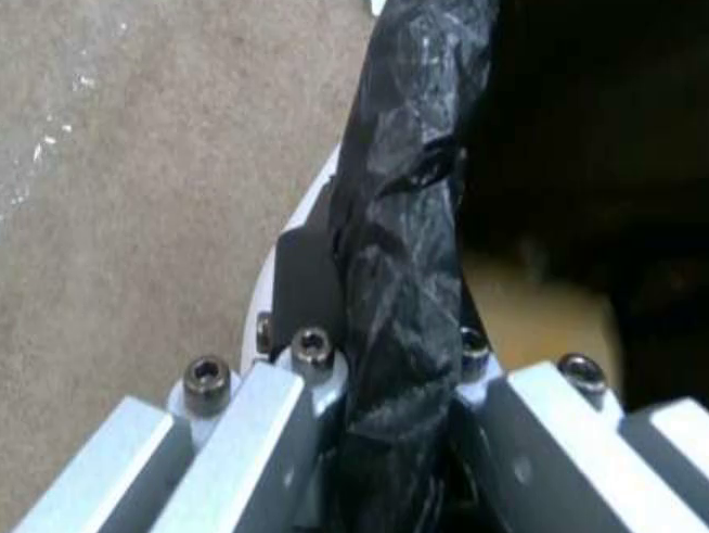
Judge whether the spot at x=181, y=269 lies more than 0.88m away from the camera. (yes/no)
No.
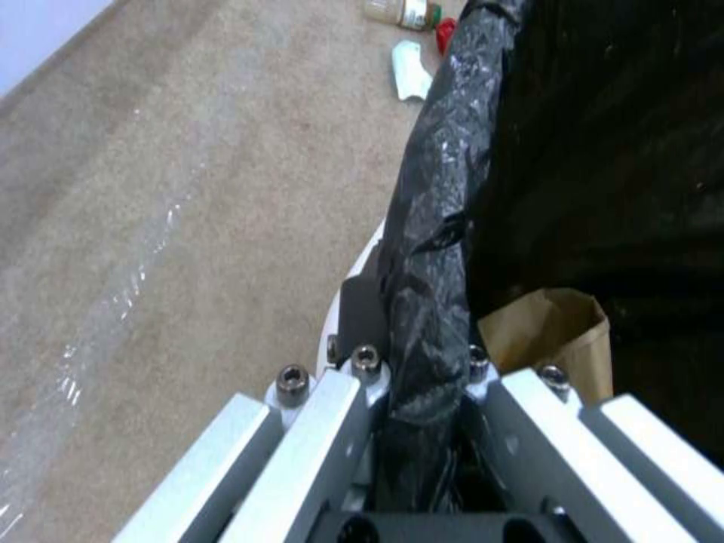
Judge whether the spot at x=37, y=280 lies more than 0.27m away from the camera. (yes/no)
Yes.
